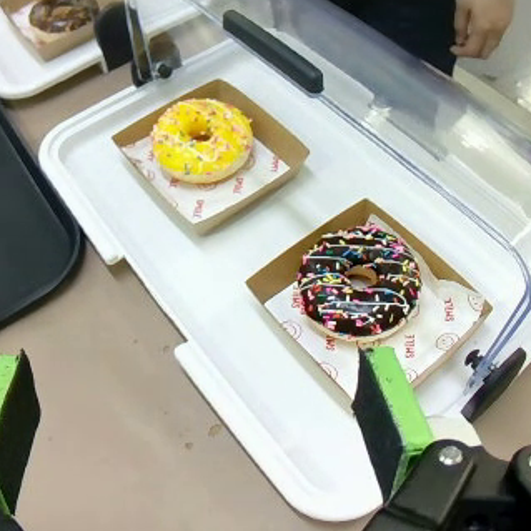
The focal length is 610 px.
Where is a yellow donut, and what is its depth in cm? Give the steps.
Position in the image: (202, 137)
Opposite edges: (152, 141), (252, 141)
Span in the image = 252 − 152 = 100 px
Physical span ≈ 9.4 cm
Depth = focal length × physical span / span in the image = 610 × 9.4 / 100 = 57.3 cm
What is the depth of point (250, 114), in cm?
60.2
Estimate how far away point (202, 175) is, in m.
0.548
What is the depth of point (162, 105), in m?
0.654
